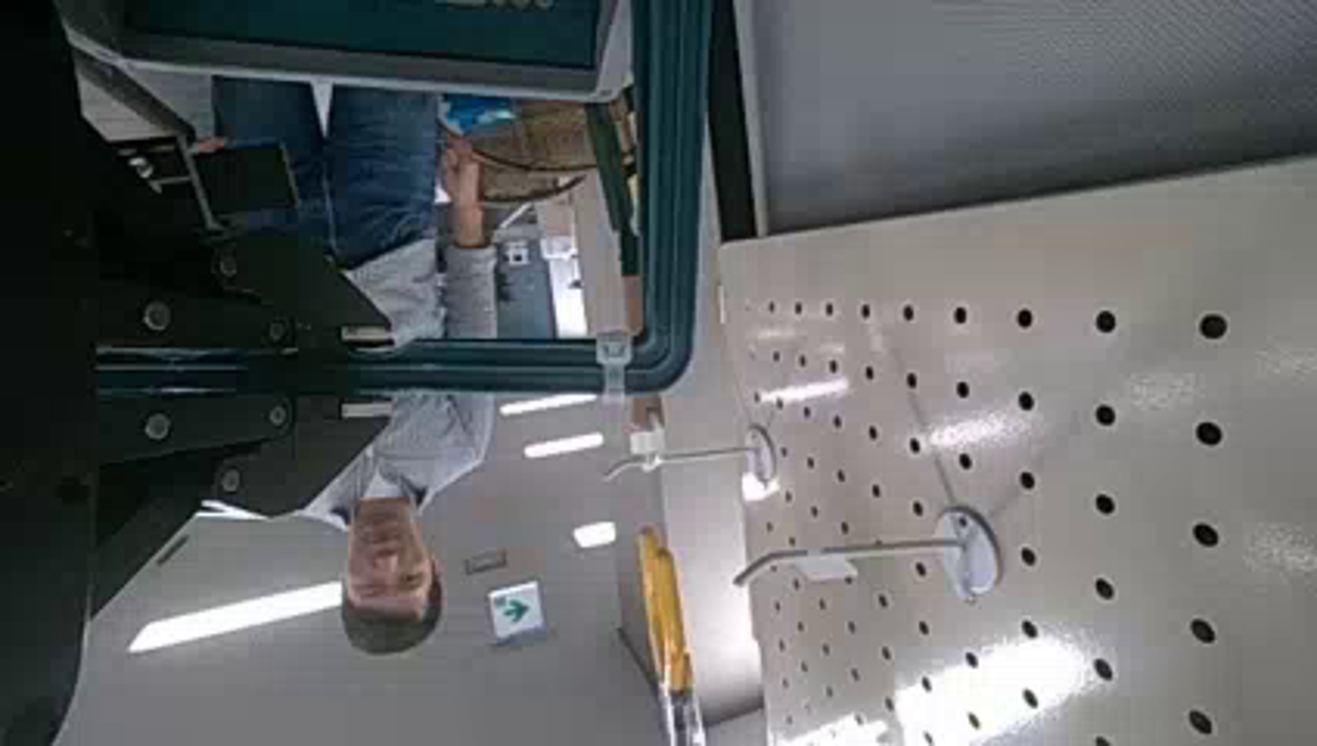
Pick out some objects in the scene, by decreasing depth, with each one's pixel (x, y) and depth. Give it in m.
1. ceiling light: [585, 442]; 3.817 m
2. ceiling light: [588, 536]; 3.476 m
3. green exit sign: [517, 613]; 3.200 m
4. ceiling light: [296, 604]; 3.162 m
5. white metal hook: [762, 464]; 0.430 m
6. yellow handled tool: [660, 579]; 0.396 m
7. white metal hook: [967, 548]; 0.268 m
8. white pegboard: [1122, 383]; 0.199 m

